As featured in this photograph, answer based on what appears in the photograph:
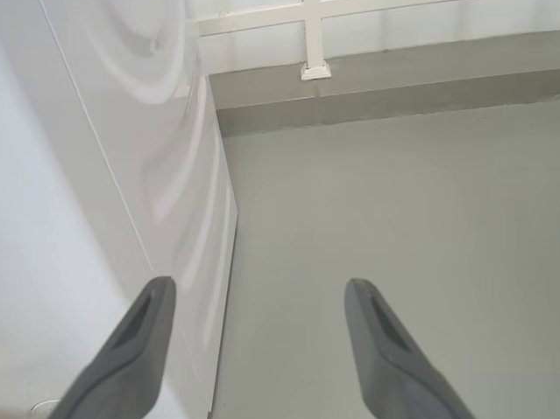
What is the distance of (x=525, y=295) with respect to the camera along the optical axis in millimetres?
596

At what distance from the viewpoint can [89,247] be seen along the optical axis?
0.871ft

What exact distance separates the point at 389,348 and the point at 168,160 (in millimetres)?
374

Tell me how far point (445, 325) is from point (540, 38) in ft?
3.116

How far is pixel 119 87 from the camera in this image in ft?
1.062

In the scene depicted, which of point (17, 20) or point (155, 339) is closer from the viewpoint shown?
point (155, 339)

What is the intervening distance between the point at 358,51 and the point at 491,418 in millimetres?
1043

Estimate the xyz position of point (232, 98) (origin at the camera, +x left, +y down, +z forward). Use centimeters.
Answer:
(12.3, -27.9, 111.2)

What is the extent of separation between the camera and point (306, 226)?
77.4cm

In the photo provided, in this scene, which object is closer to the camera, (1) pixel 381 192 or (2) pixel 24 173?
(2) pixel 24 173

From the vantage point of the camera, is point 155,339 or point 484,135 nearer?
point 155,339

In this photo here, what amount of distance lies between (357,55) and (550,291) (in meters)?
0.854

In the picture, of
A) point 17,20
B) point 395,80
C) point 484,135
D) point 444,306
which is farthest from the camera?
point 395,80

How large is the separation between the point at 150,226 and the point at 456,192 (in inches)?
24.33

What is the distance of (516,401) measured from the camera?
0.473 meters

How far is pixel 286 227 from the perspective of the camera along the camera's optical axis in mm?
775

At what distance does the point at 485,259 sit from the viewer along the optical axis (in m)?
0.660

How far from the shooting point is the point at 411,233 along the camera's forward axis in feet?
2.382

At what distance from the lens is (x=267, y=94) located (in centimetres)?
111.1

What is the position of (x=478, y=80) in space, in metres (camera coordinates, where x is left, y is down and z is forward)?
(-0.436, -0.286, 1.018)

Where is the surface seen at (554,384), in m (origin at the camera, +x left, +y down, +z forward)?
(-0.311, 0.199, 0.487)

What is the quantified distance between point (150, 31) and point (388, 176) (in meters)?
0.580

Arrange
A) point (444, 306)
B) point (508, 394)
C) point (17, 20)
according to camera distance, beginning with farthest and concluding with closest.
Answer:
point (444, 306) > point (508, 394) > point (17, 20)
